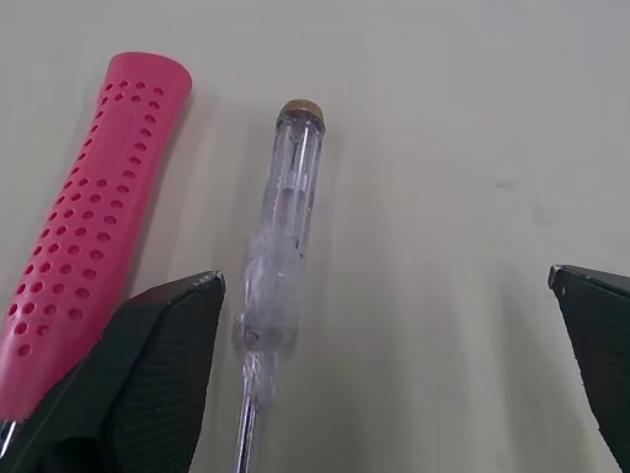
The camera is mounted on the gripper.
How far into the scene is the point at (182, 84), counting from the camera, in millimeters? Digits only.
147
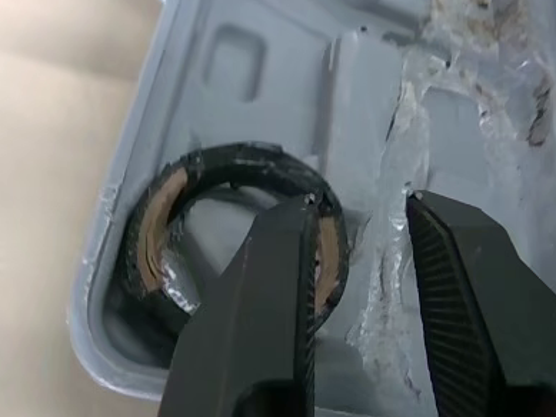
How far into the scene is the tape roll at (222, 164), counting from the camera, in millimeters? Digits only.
117
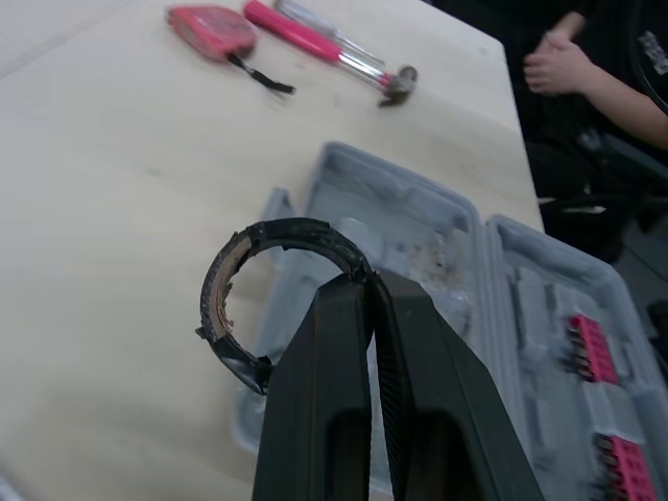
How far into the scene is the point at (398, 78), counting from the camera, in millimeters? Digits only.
386
